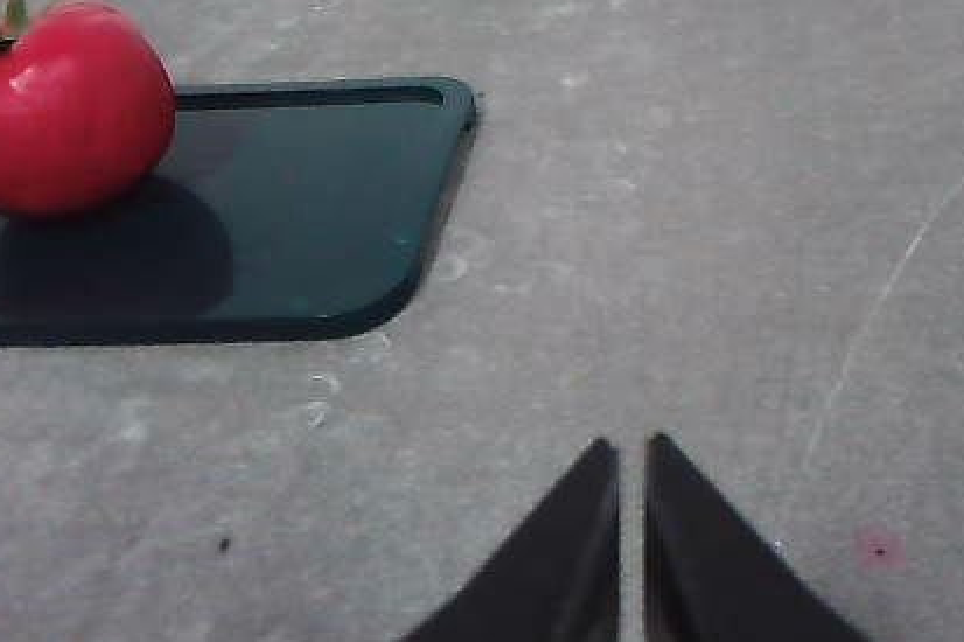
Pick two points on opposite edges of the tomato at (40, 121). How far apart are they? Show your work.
True span ≈ 6.9 cm
Opposite edges: (40, 12), (40, 215)
Span in the image = 215 − 12 = 203 px
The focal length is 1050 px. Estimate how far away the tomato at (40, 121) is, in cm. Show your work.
Depth = focal length × true span ÷ span in the image = 1050 × 6.9 ÷ 203 = 35.7 cm
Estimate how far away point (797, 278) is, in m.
0.333
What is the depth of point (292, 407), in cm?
29.9
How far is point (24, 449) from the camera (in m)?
0.292
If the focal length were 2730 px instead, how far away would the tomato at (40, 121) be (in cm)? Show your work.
Depth = focal length × true span ÷ span in the image = 2730 × 6.9 ÷ 203 = 92.8 cm
